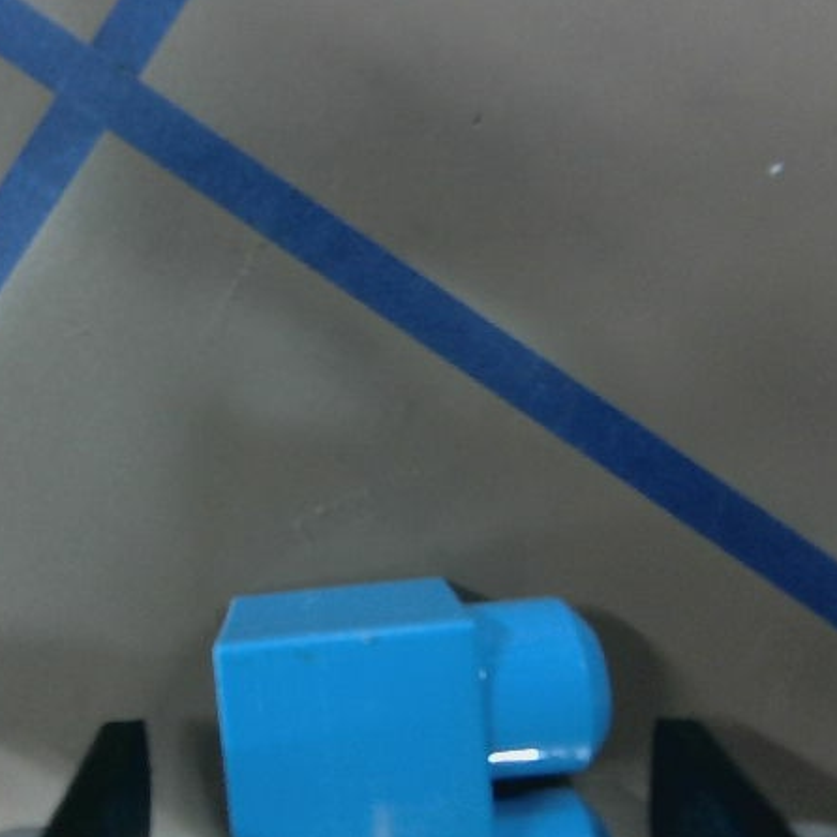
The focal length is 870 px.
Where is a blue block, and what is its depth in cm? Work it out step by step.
Position in the image: (378, 702)
Edges: (222, 728), (607, 728)
Apparent size = 607 - 222 = 385 px
Real size ≈ 5.7 cm
Distance from the camera = focal length · real size / apparent size = 870 · 5.7 / 385 = 12.9 cm
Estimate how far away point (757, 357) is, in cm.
15.3
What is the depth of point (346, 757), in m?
0.121
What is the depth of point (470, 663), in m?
0.121
